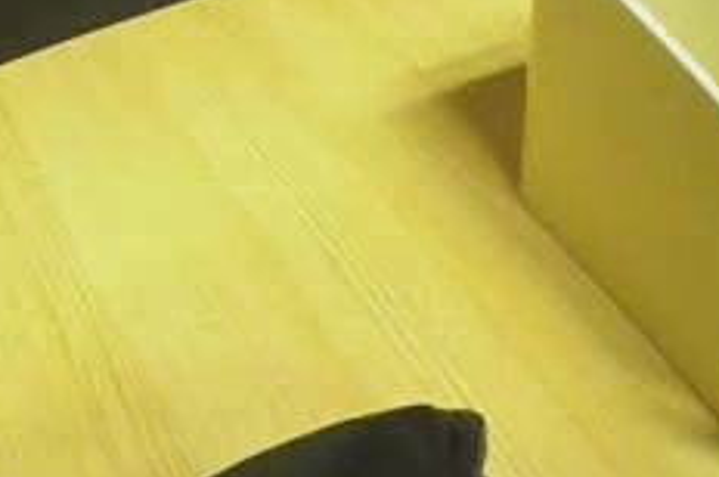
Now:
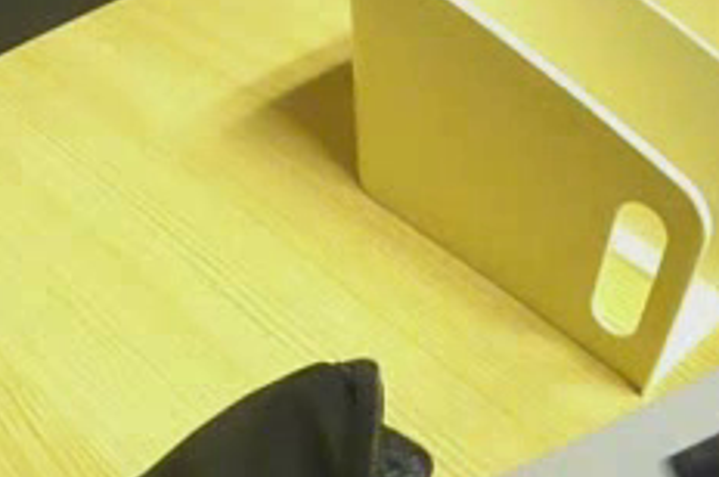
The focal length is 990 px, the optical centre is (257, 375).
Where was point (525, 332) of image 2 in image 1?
[655, 385]
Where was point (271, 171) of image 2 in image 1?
[428, 165]
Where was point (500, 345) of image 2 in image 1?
[626, 393]
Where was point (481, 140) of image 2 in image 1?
[644, 169]
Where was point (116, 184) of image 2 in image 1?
[268, 152]
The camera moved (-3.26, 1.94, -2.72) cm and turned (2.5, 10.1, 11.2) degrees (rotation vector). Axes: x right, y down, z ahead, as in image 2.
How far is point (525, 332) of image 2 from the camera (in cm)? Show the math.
Match in image 1: (655, 385)
Lens distortion: too large to triangulate
Depth by eye ≈ 49.3 cm
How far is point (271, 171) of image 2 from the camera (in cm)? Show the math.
Match in image 1: (428, 165)
Lens distortion: too large to triangulate
Depth by eye ≈ 57.4 cm
